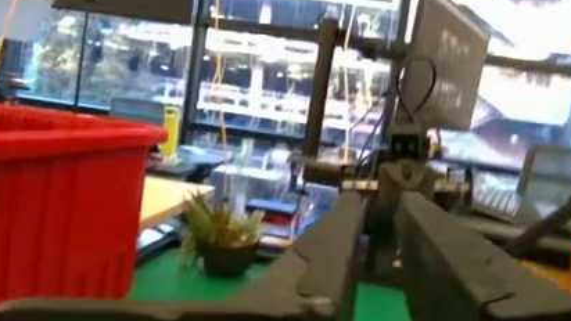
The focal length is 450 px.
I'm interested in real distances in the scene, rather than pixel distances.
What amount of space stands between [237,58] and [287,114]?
55.9 centimetres

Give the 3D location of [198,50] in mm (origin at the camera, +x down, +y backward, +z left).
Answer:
(-826, -3407, 634)

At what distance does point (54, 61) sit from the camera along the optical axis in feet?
11.67

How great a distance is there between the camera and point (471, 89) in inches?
54.70

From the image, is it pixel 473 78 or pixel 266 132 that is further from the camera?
pixel 266 132

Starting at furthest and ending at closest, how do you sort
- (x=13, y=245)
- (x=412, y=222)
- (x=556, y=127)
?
(x=556, y=127) > (x=13, y=245) > (x=412, y=222)

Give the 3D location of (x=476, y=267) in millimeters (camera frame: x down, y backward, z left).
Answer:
(16, -66, -29)

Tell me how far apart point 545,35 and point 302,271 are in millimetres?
3543

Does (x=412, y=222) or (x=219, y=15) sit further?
(x=219, y=15)

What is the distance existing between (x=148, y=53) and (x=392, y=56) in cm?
258.4

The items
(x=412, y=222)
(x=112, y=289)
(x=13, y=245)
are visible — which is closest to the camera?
(x=412, y=222)

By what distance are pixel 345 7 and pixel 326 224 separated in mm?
3333

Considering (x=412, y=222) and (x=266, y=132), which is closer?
(x=412, y=222)

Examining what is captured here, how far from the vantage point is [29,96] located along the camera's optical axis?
361.6 cm

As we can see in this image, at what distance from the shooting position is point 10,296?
1.229 feet

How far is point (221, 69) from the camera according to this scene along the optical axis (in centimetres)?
340.4

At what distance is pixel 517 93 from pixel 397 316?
2872 mm

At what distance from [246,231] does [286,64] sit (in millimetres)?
2719

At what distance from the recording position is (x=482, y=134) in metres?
3.06

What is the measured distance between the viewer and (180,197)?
3.694ft

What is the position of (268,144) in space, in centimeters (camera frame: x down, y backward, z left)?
(-12.2, -337.0, 11.6)

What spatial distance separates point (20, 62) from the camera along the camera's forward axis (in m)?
3.59

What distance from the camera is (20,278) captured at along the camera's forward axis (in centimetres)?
38.0
